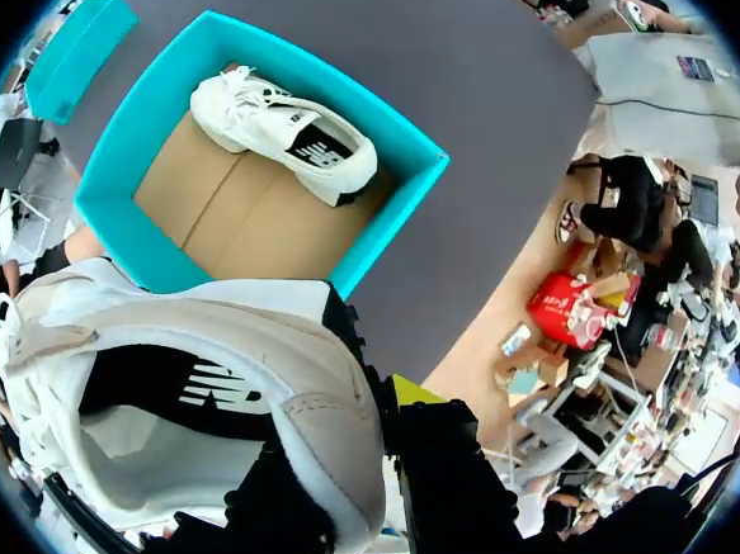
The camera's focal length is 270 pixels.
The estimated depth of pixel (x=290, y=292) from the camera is 0.116 m.
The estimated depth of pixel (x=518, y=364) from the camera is 1.276 m.
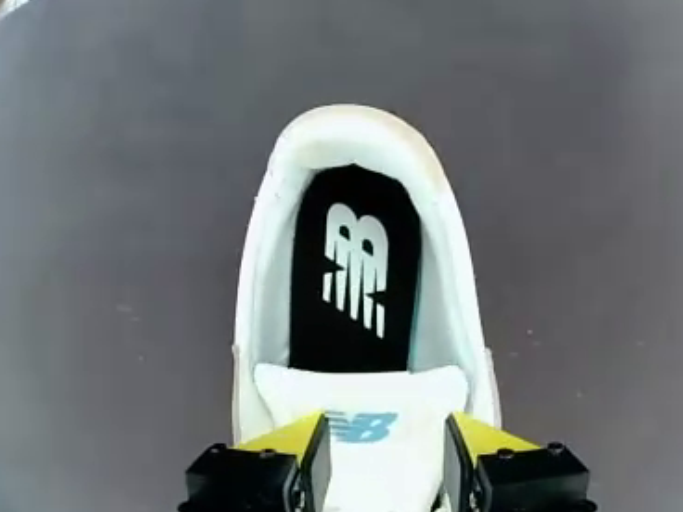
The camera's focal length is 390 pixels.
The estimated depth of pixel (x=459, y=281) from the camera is 0.128 m.
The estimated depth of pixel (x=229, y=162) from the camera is 0.234 m.
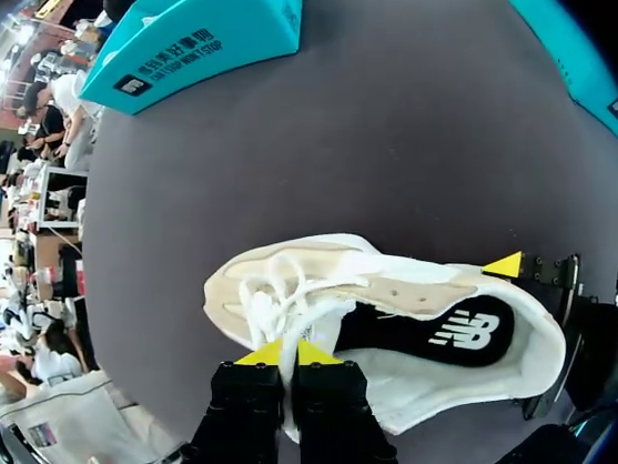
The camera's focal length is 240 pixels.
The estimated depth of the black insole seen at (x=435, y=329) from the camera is 0.148 m.
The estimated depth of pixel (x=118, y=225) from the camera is 0.329 m.
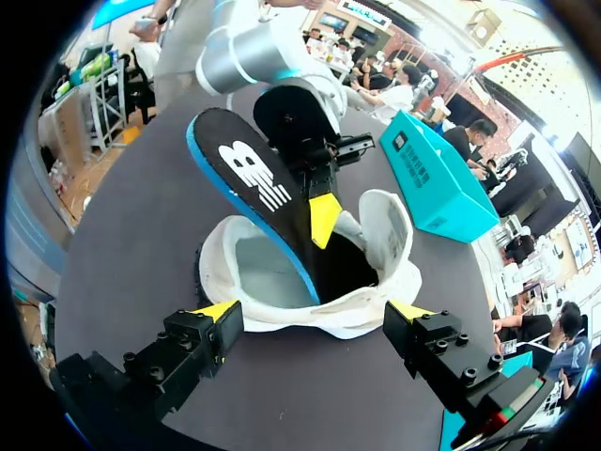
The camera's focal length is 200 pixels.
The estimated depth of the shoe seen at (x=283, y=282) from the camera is 0.197 m.
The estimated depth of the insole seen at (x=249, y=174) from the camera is 0.102 m.
